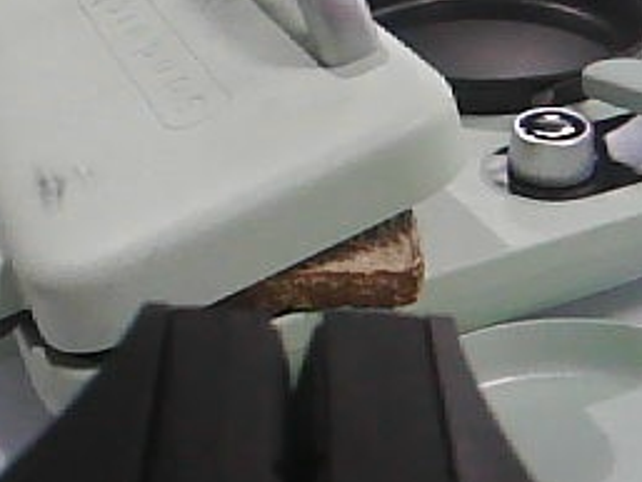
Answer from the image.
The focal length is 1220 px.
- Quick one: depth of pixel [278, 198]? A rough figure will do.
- ~41 cm
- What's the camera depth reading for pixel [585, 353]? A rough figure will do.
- ~47 cm
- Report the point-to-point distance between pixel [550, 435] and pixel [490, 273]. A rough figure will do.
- ~6 cm
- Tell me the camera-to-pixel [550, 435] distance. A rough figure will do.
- ~45 cm
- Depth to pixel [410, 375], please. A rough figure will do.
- ~11 cm
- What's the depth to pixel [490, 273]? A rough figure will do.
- ~46 cm
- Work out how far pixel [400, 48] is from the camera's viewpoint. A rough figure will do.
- ~45 cm
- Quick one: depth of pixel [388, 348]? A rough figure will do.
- ~11 cm
